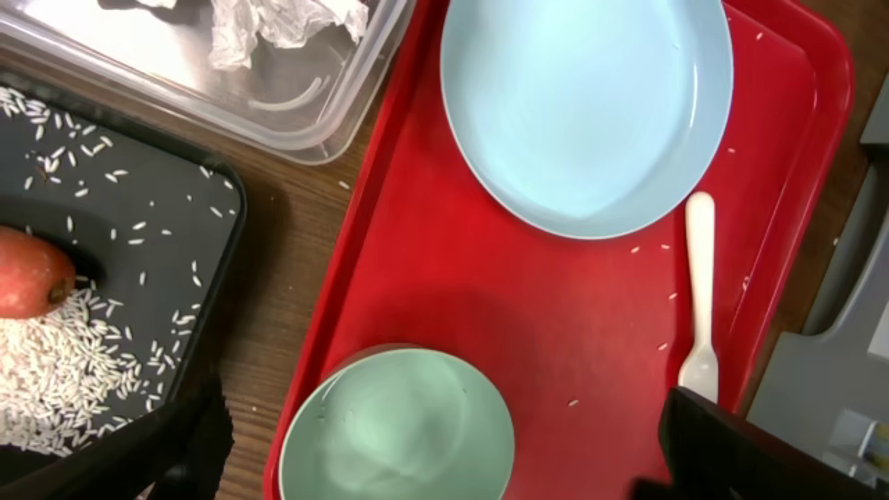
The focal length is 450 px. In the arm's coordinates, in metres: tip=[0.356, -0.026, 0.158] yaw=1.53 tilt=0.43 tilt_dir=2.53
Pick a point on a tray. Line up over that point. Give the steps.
Tray: pixel (556, 403)
Going straight down, the gripper lands at: (372, 281)
Offset right in the image ≈ 0.121 m
Offset up in the image ≈ -0.085 m
Image right, in the arm's axes = (cos(yaw), sin(yaw)) = (cos(1.53), sin(1.53)) = (0.041, 0.999)
Image up, in the arm's axes = (-sin(yaw), cos(yaw)) = (-0.999, 0.041)
Move = offset right × image right + offset up × image up = 0.121 × (0.041, 0.999) + (-0.085) × (-0.999, 0.041) = (0.090, 0.117) m
New position = tip + move = (0.356, -0.026) + (0.090, 0.117) = (0.446, 0.091) m
Distance to move = √(0.090² + 0.117²) = 0.148 m
Lined up before the move (within 0.02 m)? 0.148 ≥ 0.02, so no
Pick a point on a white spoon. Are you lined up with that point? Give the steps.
White spoon: pixel (699, 300)
Going straight down, the gripper lands at: (372, 281)
Offset right in the image ≈ 0.220 m
Offset up in the image ≈ -0.018 m
Image right, in the arm's axes = (cos(yaw), sin(yaw)) = (cos(1.53), sin(1.53)) = (0.041, 0.999)
Image up, in the arm's axes = (-sin(yaw), cos(yaw)) = (-0.999, 0.041)
Move = offset right × image right + offset up × image up = 0.220 × (0.041, 0.999) + (-0.018) × (-0.999, 0.041) = (0.027, 0.219) m
New position = tip + move = (0.356, -0.026) + (0.027, 0.219) = (0.383, 0.193) m
Distance to move = √(0.027² + 0.219²) = 0.221 m
Lined up (within 0.02 m)? 0.221 ≥ 0.02, so no
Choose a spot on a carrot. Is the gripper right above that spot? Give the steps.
Carrot: pixel (29, 271)
Going straight down, the gripper lands at: (372, 281)
Offset right in the image ≈ -0.151 m
Offset up in the image ≈ 0.013 m
Image right, in the arm's axes = (cos(yaw), sin(yaw)) = (cos(1.53), sin(1.53)) = (0.041, 0.999)
Image up, in the arm's axes = (-sin(yaw), cos(yaw)) = (-0.999, 0.041)
Move = offset right × image right + offset up × image up = -0.151 × (0.041, 0.999) + 0.013 × (-0.999, 0.041) = (-0.019, -0.150) m
New position = tip + move = (0.356, -0.026) + (-0.019, -0.150) = (0.337, -0.176) m
Distance to move = √((-0.019)² + (-0.150)²) = 0.151 m
Lined up (within 0.02 m)? 0.151 ≥ 0.02, so no
